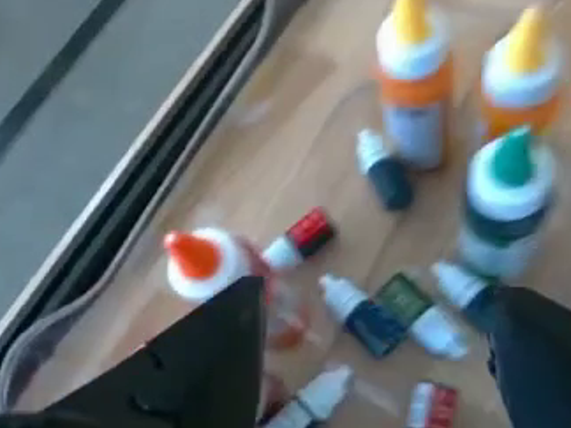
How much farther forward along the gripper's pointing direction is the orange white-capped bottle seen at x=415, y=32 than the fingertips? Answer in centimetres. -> about 14.3 cm
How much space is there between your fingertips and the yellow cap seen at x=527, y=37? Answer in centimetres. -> about 14.9 cm
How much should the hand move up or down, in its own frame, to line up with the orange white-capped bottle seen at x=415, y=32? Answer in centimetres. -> up by 4.2 cm
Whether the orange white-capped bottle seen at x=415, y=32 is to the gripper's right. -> yes
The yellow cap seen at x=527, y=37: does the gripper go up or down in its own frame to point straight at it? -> up
